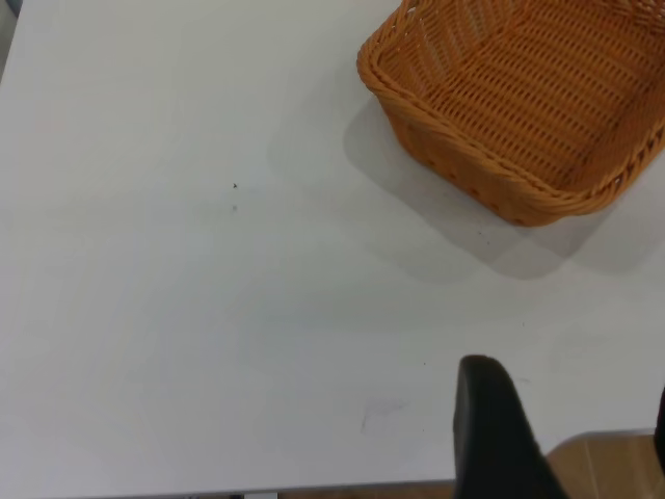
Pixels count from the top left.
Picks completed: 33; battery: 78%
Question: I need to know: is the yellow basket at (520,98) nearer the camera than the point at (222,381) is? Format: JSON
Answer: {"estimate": false}

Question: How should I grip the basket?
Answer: Pinch it by the rim

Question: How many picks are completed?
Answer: 33 picks are completed.

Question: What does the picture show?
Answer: A brown woven basket sits on a white tabletop, with dark gripper fingers at the lower right.

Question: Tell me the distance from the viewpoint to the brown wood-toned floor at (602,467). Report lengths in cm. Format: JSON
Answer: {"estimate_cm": 40.4}

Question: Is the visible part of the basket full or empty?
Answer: Empty

